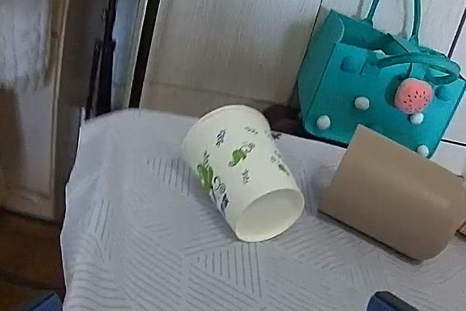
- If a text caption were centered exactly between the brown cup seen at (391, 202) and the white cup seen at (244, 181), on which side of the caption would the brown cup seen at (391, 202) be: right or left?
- Right.
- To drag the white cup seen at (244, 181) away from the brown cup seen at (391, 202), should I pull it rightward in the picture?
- No.
